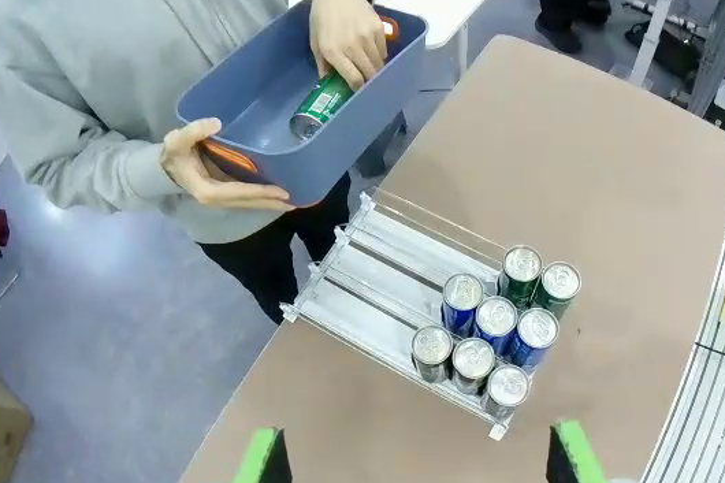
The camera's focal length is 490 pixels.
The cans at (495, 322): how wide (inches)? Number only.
2.0

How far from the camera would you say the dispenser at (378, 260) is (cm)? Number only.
78.8

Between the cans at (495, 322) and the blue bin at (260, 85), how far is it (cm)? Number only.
43.2

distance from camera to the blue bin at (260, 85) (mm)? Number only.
595

